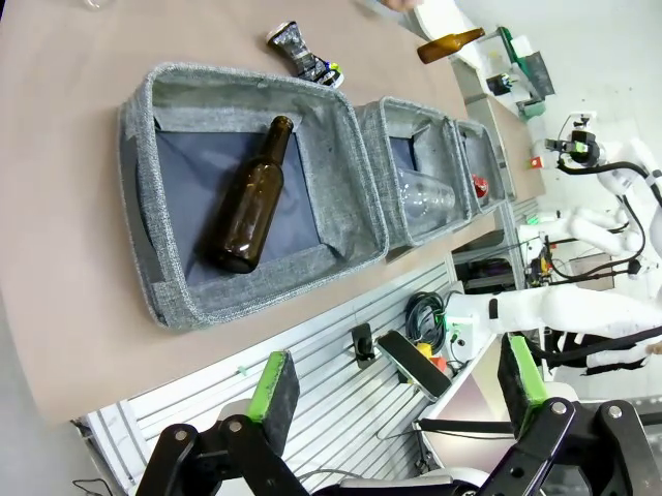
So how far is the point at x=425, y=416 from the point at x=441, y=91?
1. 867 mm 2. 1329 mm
1
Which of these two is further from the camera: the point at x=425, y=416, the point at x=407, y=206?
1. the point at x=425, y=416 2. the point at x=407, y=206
1
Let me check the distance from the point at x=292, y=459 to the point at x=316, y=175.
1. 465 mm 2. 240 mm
1
